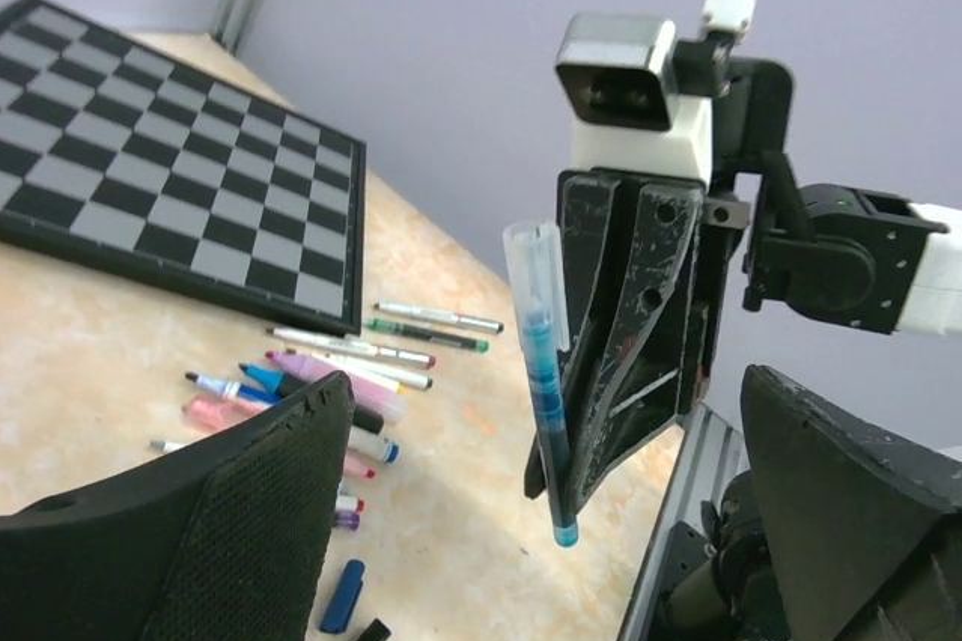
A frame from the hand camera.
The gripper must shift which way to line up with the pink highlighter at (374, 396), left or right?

left

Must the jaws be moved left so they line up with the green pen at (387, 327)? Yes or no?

yes

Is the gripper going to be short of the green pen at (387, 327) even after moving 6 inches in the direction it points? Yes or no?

yes

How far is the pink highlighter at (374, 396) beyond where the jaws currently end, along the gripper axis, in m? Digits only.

0.164

